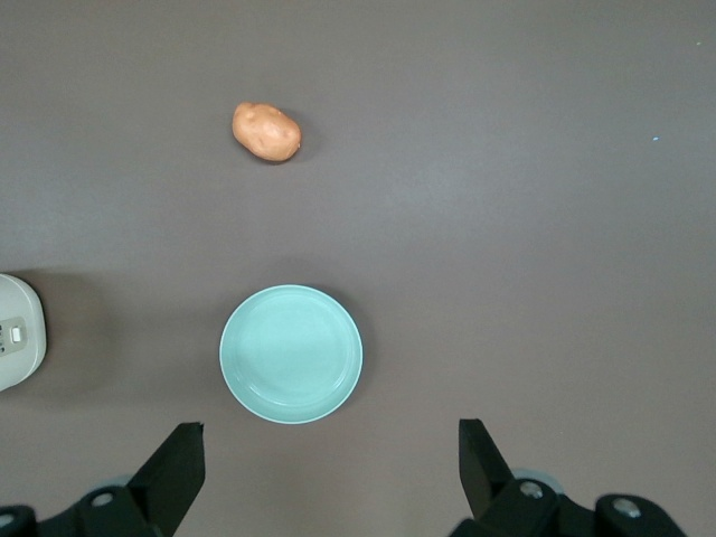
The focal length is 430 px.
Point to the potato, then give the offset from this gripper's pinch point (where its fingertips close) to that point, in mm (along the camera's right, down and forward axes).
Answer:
(267, 132), offset (-112, -228, 394)

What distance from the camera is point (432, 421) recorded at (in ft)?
2.096

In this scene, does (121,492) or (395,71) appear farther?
(395,71)

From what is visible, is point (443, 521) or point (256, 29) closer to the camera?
point (256, 29)

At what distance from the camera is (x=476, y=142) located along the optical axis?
0.605 meters

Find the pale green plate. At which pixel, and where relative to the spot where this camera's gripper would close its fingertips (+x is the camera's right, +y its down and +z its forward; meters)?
(291, 352), offset (-0.093, 0.067, 0.464)

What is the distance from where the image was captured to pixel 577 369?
0.636 metres

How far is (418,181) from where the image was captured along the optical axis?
60.8 cm

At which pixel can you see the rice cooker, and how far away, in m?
(20,331), 0.553 m

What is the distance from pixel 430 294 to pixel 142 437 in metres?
0.474

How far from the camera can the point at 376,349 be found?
628 millimetres

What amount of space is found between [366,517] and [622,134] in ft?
2.221

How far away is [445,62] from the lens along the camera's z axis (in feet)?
1.952

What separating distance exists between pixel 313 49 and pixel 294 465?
60.0 cm

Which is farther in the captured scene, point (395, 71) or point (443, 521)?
point (443, 521)

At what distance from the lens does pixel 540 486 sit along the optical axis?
0.094 metres

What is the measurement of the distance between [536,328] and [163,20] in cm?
67.9

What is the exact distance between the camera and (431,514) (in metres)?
0.652

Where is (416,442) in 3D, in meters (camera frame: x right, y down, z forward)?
(0.080, 0.259, 0.641)

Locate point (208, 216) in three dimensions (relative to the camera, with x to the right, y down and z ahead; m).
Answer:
(-0.218, -0.075, 0.607)
